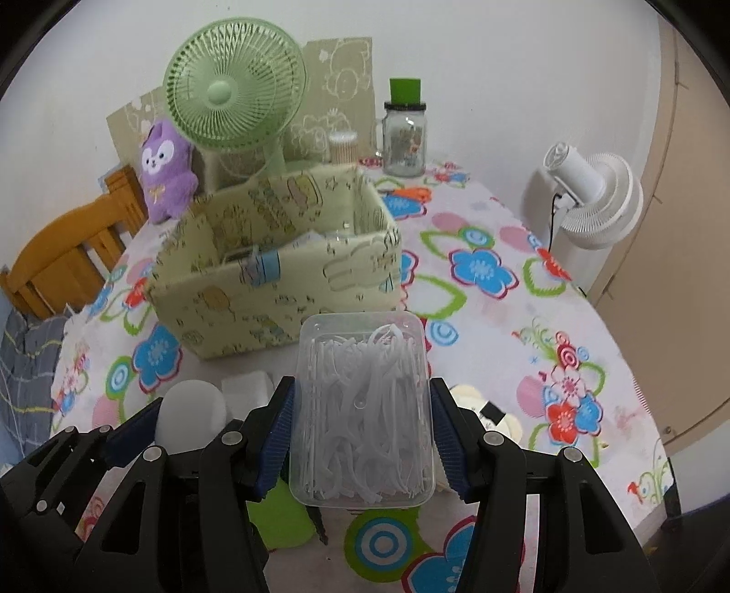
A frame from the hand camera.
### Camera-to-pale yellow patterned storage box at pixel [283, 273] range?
7.0 in.

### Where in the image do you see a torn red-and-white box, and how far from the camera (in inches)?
I don't see the torn red-and-white box anywhere in the frame.

